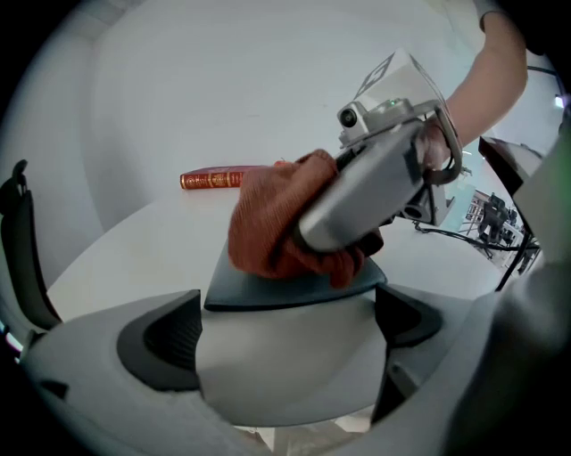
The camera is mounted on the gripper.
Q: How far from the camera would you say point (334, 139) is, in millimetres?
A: 496 mm.
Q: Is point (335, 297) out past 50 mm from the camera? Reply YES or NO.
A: YES.
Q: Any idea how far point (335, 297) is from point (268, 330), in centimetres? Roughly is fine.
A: 6 cm.
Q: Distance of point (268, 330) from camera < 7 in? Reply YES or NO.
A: YES.
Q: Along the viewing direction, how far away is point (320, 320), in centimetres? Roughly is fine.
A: 9 cm.
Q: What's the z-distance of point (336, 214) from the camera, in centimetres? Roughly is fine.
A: 7 cm.
